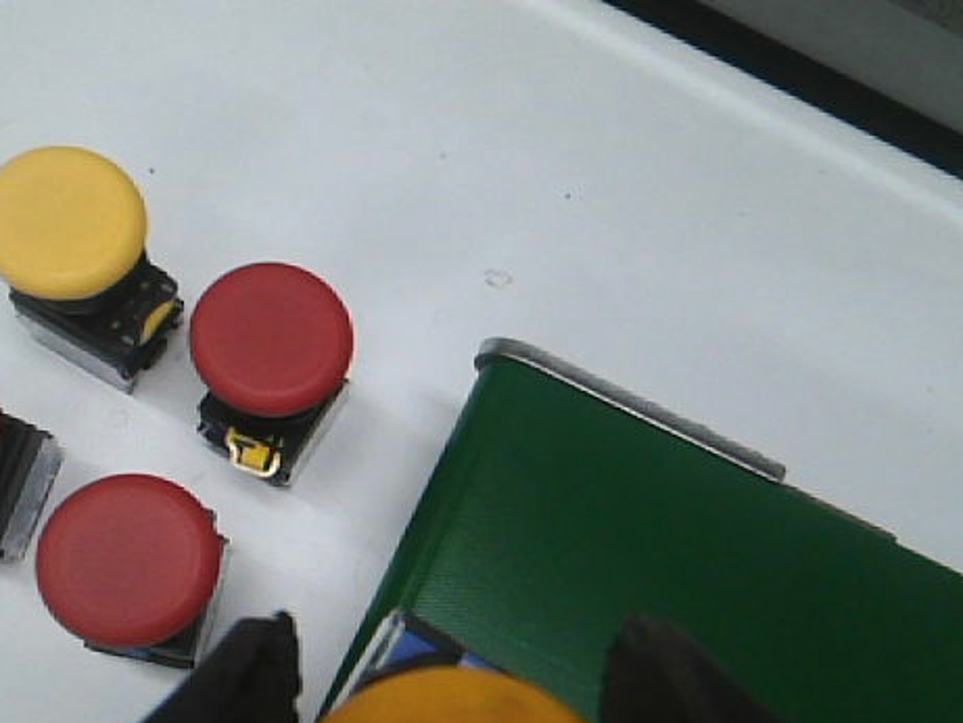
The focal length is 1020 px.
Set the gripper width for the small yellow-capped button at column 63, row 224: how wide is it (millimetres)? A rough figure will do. 38
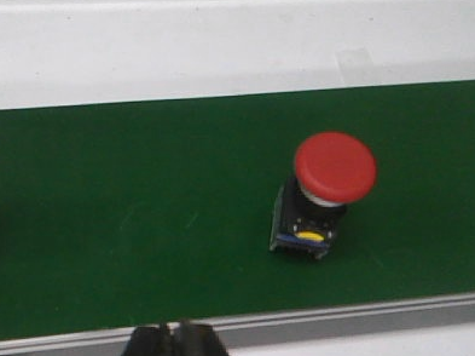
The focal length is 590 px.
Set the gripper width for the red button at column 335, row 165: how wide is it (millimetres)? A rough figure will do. 35
